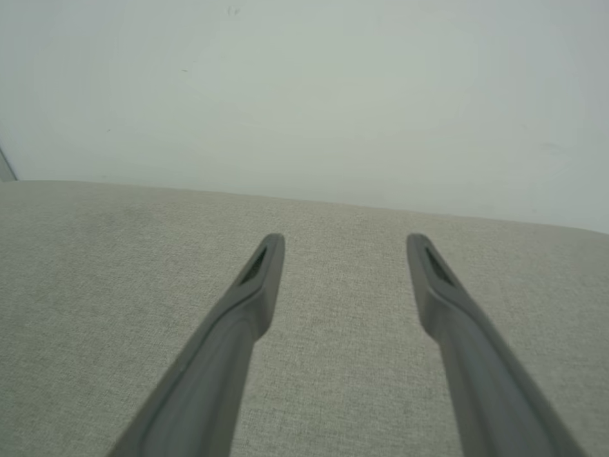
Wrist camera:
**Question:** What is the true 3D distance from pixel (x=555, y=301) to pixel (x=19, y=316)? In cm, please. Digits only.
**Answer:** 48.3

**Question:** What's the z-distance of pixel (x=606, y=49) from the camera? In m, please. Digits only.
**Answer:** 0.398

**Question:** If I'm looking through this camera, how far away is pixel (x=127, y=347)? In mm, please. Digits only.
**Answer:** 256

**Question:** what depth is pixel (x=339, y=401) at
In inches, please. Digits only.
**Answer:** 8.2

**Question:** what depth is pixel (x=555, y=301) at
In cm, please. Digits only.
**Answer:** 27.0

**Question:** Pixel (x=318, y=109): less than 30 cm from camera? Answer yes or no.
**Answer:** no

